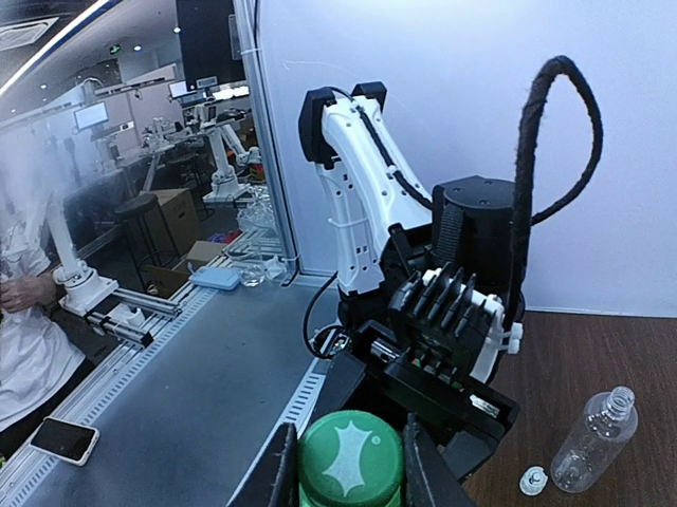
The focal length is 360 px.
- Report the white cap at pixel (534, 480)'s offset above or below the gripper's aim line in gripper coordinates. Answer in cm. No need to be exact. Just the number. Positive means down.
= 31
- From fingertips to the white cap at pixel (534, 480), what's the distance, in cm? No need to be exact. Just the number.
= 41
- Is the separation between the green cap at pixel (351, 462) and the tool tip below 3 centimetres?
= yep
